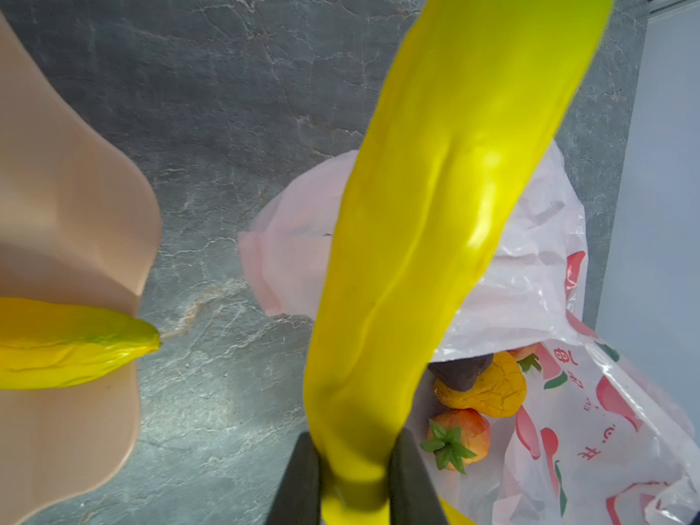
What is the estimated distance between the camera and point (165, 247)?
19.6cm

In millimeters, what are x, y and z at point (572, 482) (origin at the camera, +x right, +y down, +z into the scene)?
(179, 166, 271)

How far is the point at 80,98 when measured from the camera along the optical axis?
0.550ft

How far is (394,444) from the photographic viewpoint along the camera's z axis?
9.1 centimetres

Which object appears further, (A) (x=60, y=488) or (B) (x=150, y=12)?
(B) (x=150, y=12)

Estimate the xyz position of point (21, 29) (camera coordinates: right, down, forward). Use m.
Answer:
(-0.154, -0.102, 0.154)

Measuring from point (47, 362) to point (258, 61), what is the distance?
0.186 metres

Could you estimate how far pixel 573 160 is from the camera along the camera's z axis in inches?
17.24

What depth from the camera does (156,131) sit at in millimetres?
187

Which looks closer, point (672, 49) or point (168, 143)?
point (168, 143)

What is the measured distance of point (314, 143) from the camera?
239 mm

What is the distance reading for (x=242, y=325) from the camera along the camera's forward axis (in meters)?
0.226

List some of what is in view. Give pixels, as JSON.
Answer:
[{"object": "yellow banana", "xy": [432, 200]}]

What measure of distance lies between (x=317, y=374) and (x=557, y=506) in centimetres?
31.4

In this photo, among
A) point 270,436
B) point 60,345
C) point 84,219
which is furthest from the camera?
point 270,436

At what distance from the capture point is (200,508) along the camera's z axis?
226 mm

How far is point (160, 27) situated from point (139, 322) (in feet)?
0.495

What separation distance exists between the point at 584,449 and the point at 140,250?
338mm
